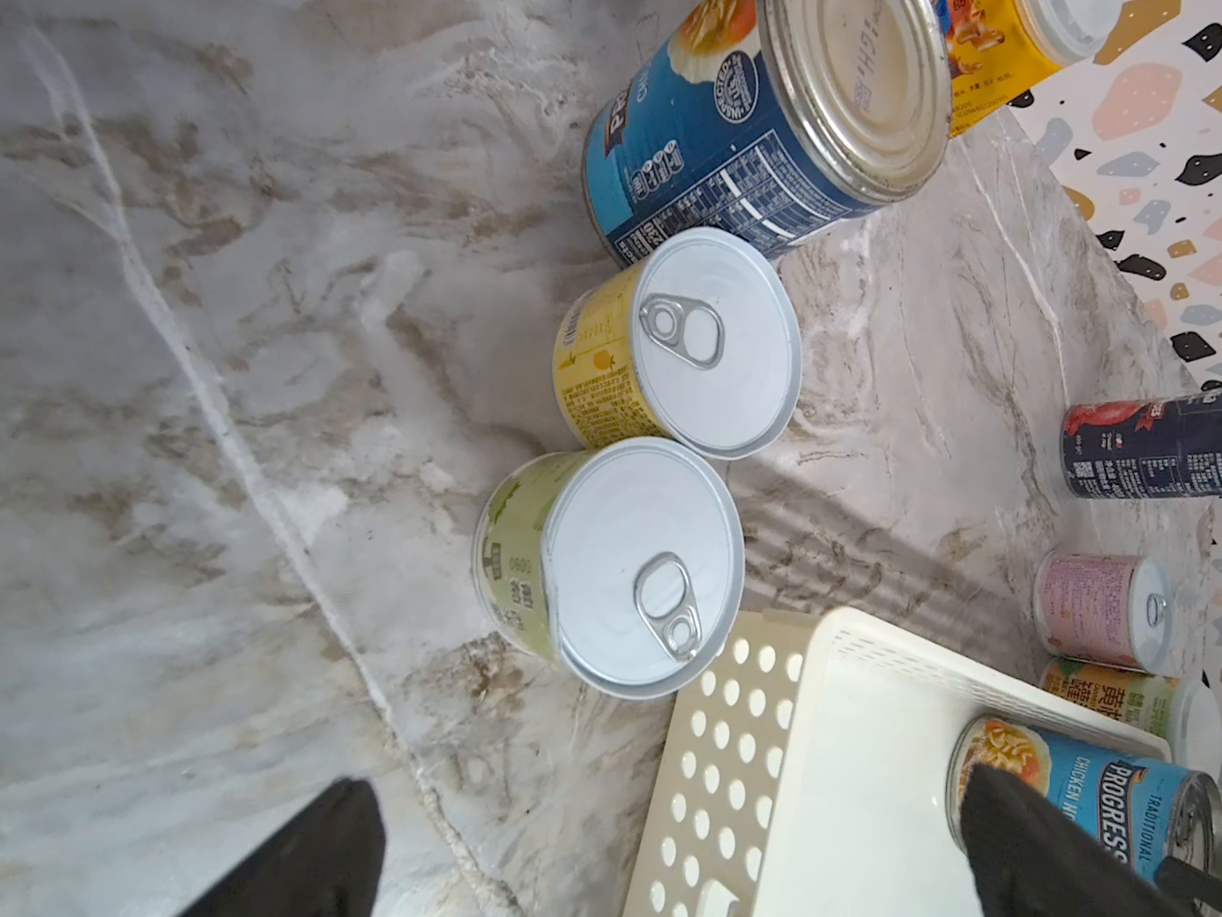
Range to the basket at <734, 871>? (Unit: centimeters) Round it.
~19 centimeters
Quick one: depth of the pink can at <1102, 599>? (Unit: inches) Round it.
~16 inches
